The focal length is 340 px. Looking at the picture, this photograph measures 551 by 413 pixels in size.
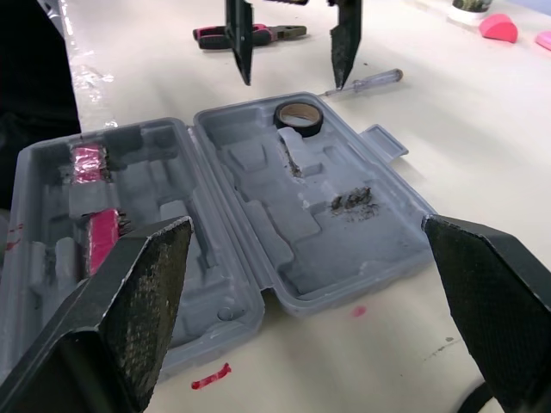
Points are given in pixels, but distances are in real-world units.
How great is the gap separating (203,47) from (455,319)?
418 millimetres

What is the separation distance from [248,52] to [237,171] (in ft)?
0.28

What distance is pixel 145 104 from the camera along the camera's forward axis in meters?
0.33

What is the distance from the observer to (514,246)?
0.07 metres

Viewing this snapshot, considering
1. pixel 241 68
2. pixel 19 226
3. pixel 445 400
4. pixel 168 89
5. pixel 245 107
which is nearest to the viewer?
pixel 445 400

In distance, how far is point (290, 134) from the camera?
279 millimetres

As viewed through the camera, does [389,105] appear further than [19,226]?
Yes

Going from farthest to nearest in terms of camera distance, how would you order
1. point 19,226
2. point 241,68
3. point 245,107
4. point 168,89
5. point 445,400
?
point 168,89
point 245,107
point 241,68
point 19,226
point 445,400

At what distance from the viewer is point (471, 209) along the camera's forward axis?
236mm

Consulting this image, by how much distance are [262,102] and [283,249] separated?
0.16 m

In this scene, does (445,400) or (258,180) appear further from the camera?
(258,180)

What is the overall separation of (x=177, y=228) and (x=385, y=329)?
0.439ft

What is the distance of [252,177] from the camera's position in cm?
24.7

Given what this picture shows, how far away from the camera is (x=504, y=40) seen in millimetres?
487

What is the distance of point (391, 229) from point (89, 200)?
19.3cm

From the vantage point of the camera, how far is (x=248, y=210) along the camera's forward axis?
0.709 feet

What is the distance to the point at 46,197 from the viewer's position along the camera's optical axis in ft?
0.72

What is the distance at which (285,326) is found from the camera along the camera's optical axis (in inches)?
6.93

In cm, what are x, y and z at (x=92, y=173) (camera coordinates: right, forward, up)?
(-12.5, 22.9, 2.3)

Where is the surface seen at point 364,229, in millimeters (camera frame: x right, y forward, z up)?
(57, 218, -14)

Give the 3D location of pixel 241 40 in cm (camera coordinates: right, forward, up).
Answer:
(-2.4, 23.2, 11.5)

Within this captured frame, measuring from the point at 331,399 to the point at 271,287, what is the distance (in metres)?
0.06
